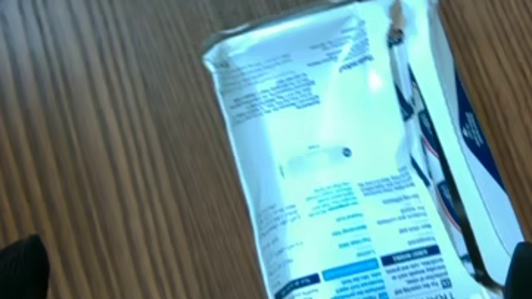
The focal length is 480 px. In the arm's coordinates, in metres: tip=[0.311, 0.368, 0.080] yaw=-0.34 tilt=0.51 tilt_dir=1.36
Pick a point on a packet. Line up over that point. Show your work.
Packet: at (355, 180)
Where the gripper would land: (291, 207)
Gap right in the image: about 0.022 m
Gap up in the image: about 0.010 m
Image right, in the arm's axes = (cos(yaw), sin(yaw)) = (cos(-0.34), sin(-0.34)) = (0.943, -0.333)
Image up, in the arm's axes = (-sin(yaw), cos(yaw)) = (0.333, 0.943)
Move = gap right * image right + gap up * image up = 0.022 * (0.943, -0.333) + 0.010 * (0.333, 0.943) = (0.024, 0.002) m
Goal = tip + move = (0.311, 0.368) + (0.024, 0.002) = (0.335, 0.370) m
Distance to move = sqrt(0.024^2 + 0.002^2) = 0.024 m
Already lined up (within 0.02 m)? 0.024 >= 0.02, so no
